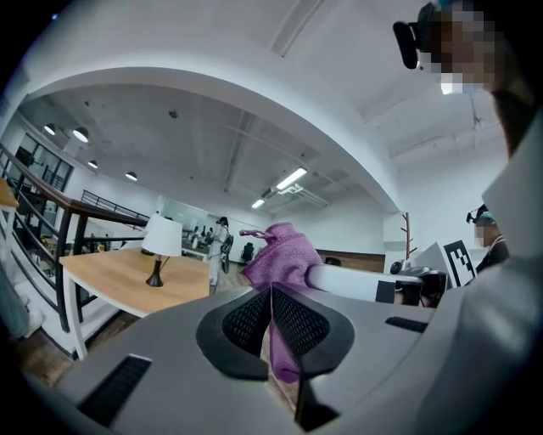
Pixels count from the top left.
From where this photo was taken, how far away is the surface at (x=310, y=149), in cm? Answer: The depth is 272.6 centimeters.
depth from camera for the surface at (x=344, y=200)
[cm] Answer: It's roughly 322.2 centimeters from the lens.
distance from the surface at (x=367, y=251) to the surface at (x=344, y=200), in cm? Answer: Straight line: 150.0 centimeters.
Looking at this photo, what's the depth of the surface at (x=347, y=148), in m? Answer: Its depth is about 1.108 meters.
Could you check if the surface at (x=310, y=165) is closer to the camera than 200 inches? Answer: Yes.
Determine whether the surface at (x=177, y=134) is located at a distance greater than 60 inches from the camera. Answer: Yes.
